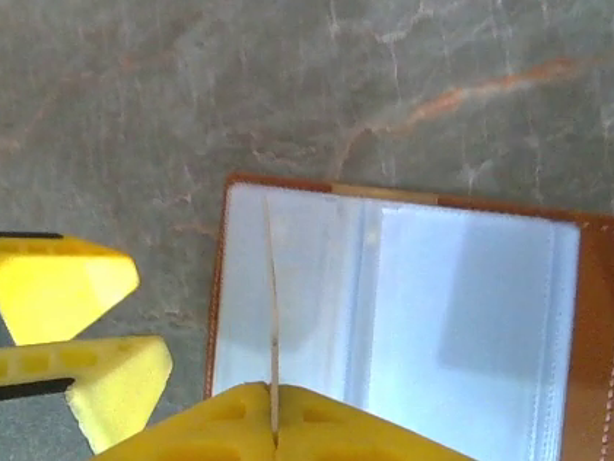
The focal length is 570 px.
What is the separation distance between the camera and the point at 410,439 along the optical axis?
0.075 meters

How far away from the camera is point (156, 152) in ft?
0.949

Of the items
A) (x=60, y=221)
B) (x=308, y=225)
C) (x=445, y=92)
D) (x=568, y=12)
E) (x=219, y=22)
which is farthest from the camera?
(x=60, y=221)

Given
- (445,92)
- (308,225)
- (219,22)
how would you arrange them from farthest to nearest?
(219,22), (308,225), (445,92)

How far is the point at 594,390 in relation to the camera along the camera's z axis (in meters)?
0.150

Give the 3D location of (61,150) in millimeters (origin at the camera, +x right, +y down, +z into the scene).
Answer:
(-159, -52, 360)

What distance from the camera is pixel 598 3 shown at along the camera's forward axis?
0.501 ft

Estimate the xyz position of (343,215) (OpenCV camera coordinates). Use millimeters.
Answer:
(12, -5, 198)

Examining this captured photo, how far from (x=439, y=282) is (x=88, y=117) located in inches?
9.85

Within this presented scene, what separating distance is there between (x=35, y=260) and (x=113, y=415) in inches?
3.58

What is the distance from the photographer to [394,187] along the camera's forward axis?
19.6cm

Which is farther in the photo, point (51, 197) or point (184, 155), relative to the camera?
point (51, 197)

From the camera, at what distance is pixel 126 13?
12.13 inches

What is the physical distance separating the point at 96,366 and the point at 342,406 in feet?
0.330

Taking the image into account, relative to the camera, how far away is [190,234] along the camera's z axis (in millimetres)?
271

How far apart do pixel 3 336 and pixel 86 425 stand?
0.309 ft

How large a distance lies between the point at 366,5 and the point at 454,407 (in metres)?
0.138

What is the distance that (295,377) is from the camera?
212 mm

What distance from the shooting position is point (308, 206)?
0.207 m

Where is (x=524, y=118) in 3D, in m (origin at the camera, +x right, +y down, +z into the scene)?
(0.063, -0.033, 0.167)

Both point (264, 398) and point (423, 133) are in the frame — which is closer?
point (264, 398)

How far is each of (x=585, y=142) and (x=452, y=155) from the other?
3.9cm

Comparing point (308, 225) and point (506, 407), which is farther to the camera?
point (308, 225)
